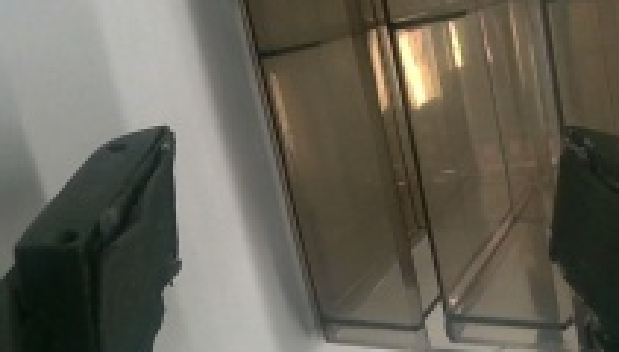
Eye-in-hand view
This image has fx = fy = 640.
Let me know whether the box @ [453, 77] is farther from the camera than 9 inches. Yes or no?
no
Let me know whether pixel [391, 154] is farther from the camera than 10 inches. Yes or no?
no
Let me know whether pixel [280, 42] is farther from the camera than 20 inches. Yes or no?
no
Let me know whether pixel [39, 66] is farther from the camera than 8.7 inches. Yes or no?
no
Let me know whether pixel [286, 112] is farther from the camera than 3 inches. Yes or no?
yes
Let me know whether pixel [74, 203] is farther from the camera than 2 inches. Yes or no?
yes
